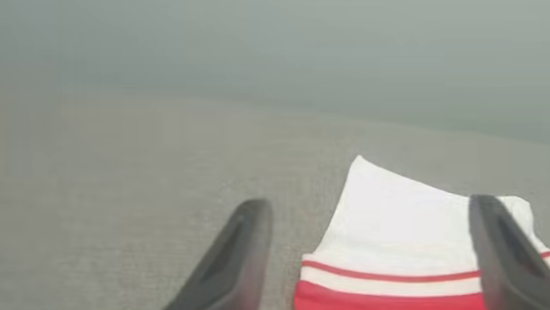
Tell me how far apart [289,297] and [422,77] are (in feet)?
1.763

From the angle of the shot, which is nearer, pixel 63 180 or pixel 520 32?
pixel 63 180

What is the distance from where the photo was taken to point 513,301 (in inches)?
2.86

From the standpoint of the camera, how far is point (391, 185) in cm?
33.1

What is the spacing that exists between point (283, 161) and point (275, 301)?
5.14 inches

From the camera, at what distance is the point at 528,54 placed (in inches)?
26.53

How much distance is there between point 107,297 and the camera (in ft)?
0.800

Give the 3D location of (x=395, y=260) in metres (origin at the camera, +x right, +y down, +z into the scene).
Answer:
(0.064, 0.057, 0.260)

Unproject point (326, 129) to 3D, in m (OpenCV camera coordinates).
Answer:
(0.042, -0.020, 0.409)

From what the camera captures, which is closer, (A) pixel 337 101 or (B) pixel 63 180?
(B) pixel 63 180

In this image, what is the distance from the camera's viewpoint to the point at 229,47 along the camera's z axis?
712mm

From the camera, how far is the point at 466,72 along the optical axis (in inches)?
27.47

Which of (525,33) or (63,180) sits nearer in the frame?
(63,180)

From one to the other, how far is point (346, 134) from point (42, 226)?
222 mm

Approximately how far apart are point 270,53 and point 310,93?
3.18 inches

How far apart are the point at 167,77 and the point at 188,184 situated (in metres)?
0.448

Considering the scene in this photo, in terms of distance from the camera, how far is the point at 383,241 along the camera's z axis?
0.914 feet

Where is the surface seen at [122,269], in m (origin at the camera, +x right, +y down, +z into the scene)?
(-0.073, 0.056, 0.259)

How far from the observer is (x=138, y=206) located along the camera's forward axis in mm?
302

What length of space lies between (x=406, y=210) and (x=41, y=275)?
19.9 cm

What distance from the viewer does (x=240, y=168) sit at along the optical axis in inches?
13.57
